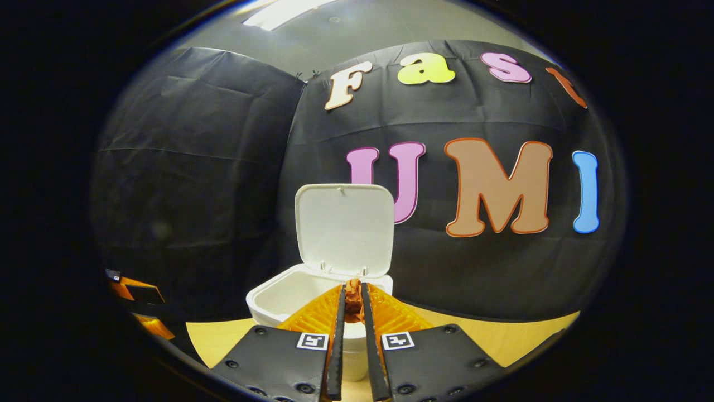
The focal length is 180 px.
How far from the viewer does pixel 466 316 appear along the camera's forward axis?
0.458m

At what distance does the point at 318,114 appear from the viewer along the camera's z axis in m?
0.868

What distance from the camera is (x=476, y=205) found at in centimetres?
43.9

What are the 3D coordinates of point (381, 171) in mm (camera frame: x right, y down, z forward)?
(106, -188, 622)

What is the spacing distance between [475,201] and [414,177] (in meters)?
0.214

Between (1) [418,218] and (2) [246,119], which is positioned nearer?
(1) [418,218]

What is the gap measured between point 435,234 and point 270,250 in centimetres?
89.7

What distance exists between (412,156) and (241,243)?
916 millimetres

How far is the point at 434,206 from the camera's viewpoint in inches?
20.73

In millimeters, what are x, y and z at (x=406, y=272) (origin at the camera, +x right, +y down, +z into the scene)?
(194, 216, 609)

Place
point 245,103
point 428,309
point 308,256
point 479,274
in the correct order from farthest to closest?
point 245,103
point 428,309
point 479,274
point 308,256

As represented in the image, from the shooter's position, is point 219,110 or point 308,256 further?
point 219,110

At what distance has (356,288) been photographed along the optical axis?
0.136 metres

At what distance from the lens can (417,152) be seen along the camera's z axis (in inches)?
21.08

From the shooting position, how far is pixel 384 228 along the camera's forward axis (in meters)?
0.323

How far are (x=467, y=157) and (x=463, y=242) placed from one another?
28.2 cm

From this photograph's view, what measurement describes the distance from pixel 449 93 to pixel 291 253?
3.597ft

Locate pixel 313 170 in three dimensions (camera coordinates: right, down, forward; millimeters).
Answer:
(-188, -271, 860)

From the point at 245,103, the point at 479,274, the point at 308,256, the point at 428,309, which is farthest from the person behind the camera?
the point at 245,103

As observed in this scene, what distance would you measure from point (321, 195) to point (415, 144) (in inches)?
15.74

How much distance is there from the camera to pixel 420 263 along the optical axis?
1.879ft

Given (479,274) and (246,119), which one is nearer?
(479,274)

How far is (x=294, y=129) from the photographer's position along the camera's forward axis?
100.9cm
